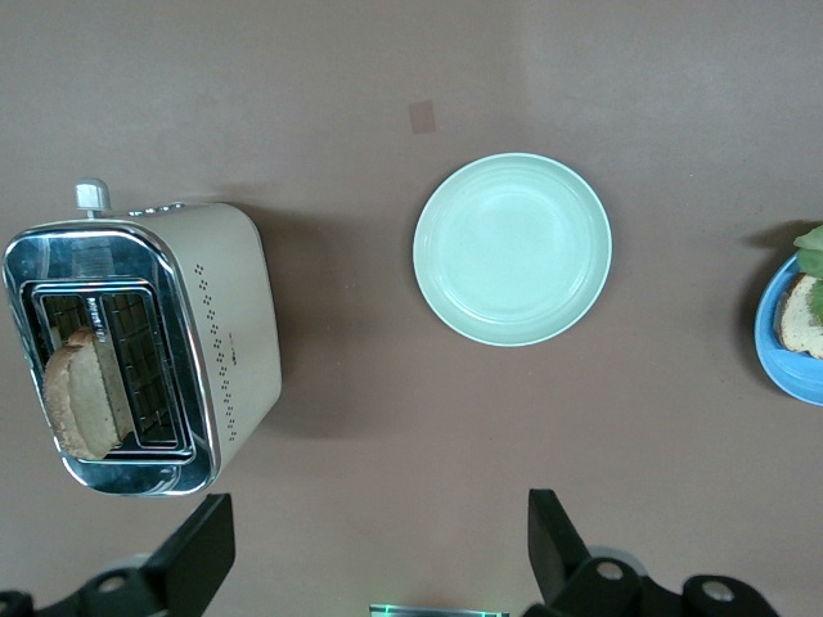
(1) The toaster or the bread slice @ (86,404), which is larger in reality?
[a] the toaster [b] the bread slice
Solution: [a] the toaster
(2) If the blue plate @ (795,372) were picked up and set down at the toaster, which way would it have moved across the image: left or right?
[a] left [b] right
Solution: [a] left
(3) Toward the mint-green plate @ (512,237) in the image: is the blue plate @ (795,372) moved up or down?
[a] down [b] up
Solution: [b] up
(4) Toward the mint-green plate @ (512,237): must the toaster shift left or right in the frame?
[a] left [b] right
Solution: [b] right
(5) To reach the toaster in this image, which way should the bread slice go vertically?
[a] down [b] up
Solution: [b] up
